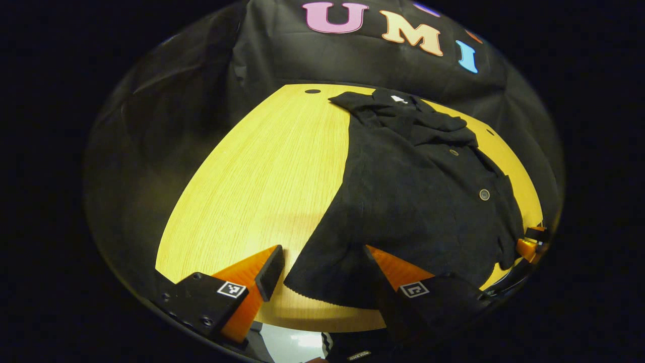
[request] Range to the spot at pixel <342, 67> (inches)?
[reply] 22.1 in
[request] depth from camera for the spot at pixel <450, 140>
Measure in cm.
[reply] 23.6 cm
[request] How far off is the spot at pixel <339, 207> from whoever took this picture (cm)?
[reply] 15.8 cm
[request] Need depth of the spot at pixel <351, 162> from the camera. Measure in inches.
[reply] 8.0 in
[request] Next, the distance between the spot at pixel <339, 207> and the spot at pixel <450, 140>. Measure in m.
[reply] 0.284 m
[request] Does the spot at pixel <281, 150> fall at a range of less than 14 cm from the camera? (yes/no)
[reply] no
